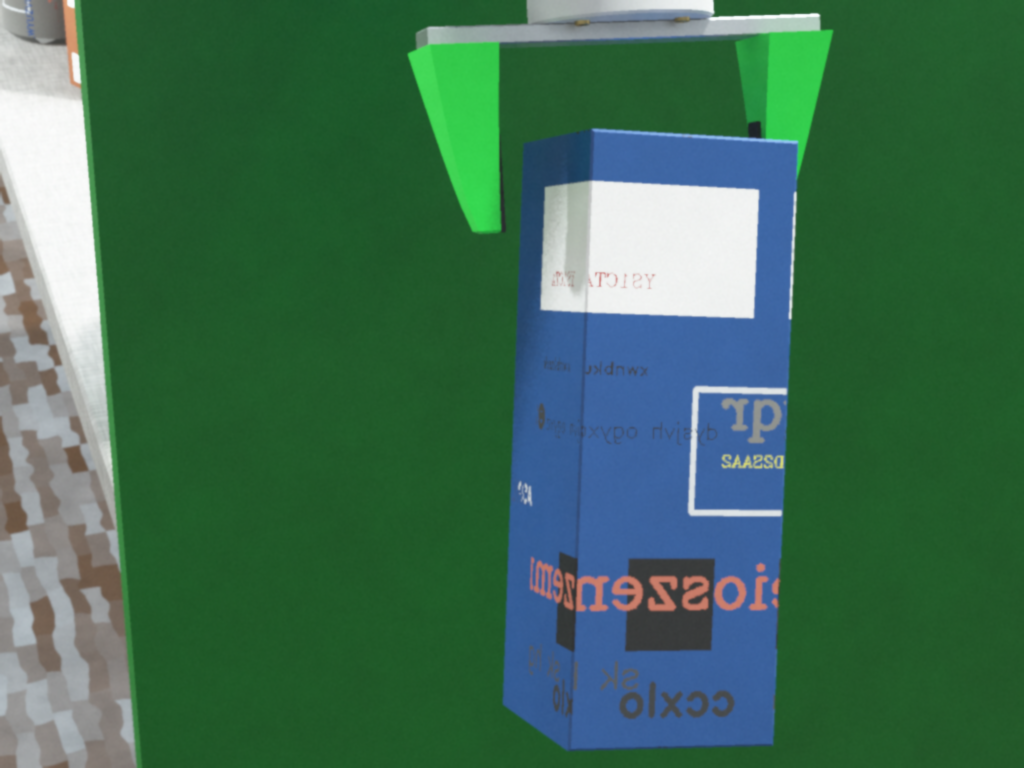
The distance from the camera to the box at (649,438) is 65.9 centimetres.
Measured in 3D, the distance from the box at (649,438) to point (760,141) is 10.0 centimetres.
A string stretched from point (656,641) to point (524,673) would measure 6.1 centimetres.
